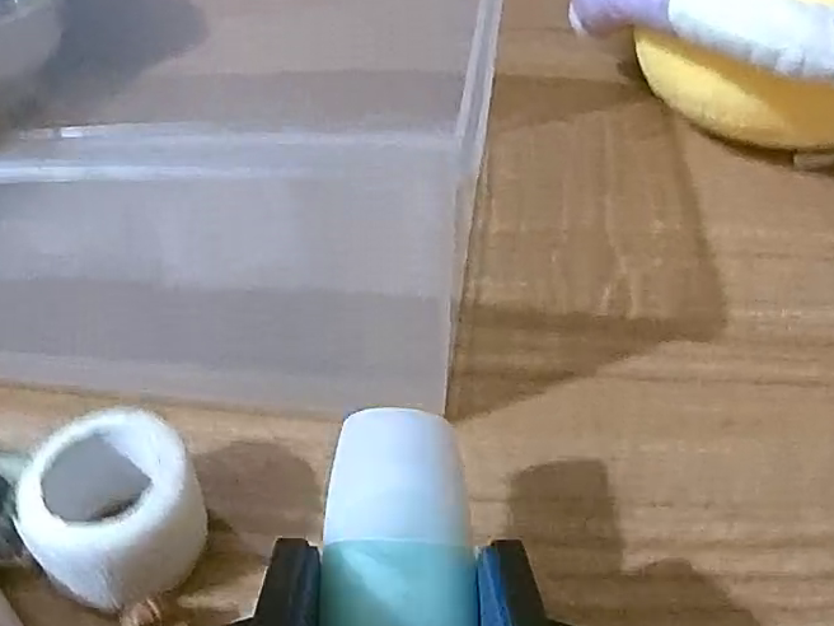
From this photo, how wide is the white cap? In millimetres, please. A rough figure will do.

22 mm

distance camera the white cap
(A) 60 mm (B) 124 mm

(B) 124 mm

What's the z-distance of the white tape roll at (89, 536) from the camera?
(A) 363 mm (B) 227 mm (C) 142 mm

(C) 142 mm

